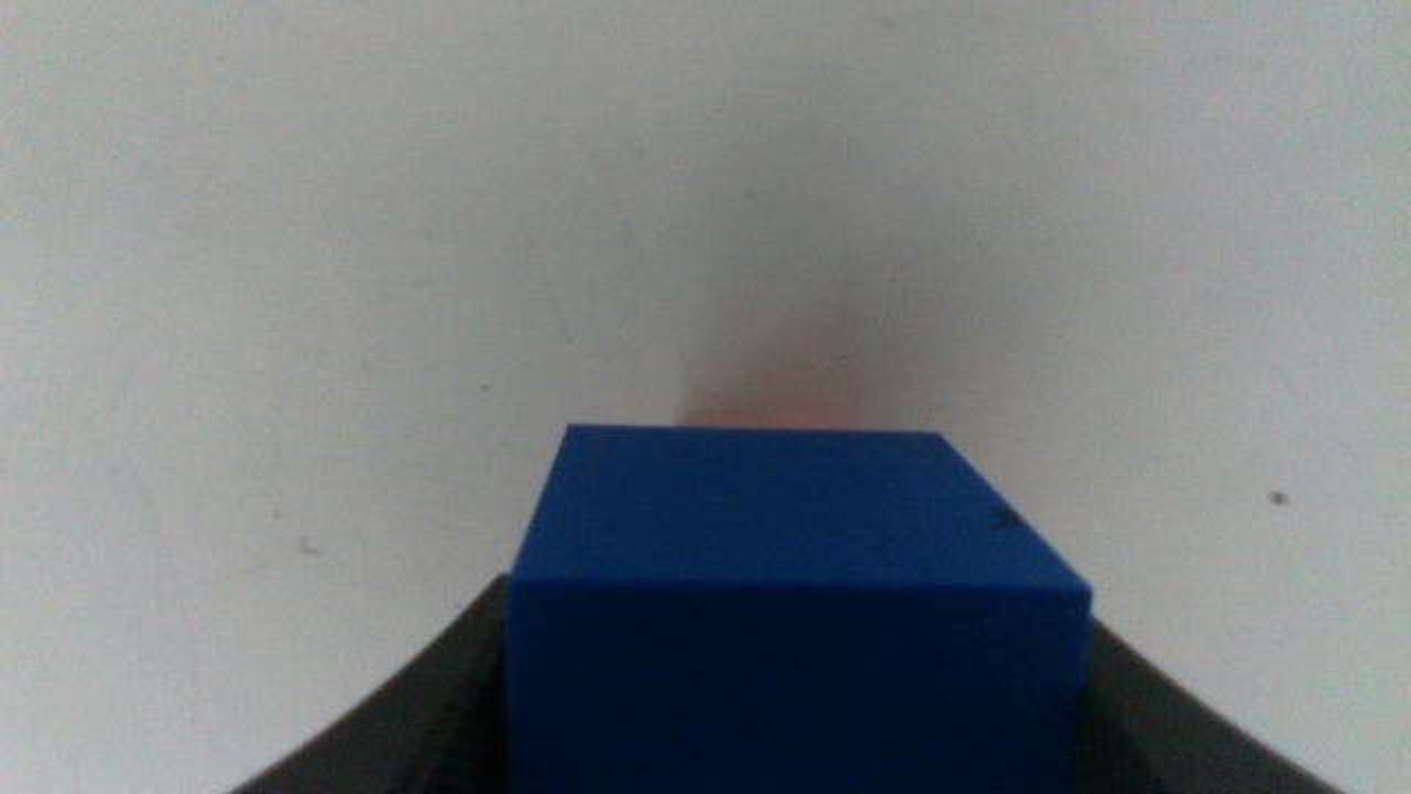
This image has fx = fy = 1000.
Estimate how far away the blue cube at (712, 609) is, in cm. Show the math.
Real size ≈ 6.1 cm
Endpoints: (508, 609), (1088, 609)
Size in the image = 1088 - 508 = 580 px
Distance from the camera = focal length * real size / size in the image = 1000 * 6.1 / 580 = 10.5 cm
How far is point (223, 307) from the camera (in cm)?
24.9
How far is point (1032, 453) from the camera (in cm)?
25.1
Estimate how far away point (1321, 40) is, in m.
0.247
